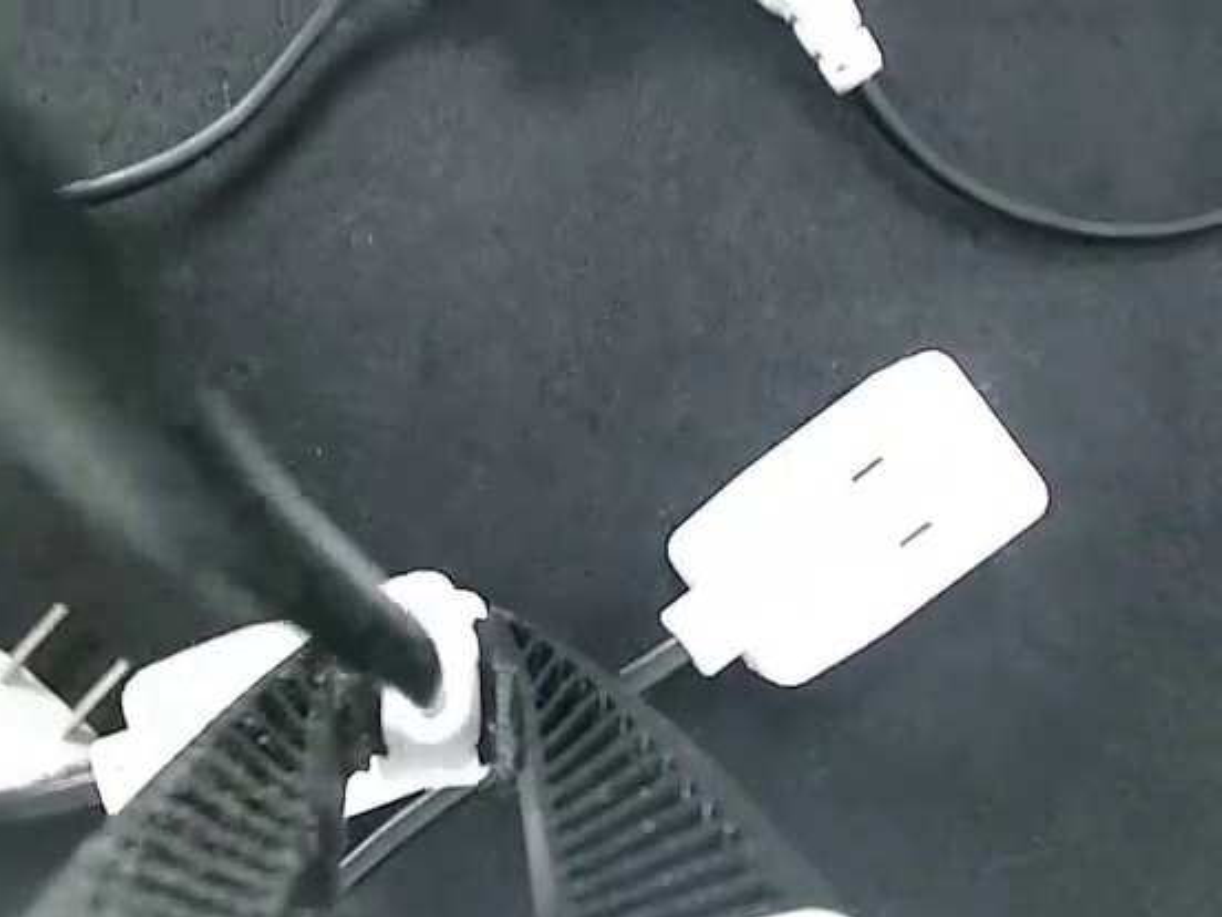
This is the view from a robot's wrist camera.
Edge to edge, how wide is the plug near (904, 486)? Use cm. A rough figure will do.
I'd put it at 3 cm.
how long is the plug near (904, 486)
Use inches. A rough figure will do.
Approximately 2 in.
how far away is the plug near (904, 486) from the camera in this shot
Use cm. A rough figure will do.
15 cm or so.
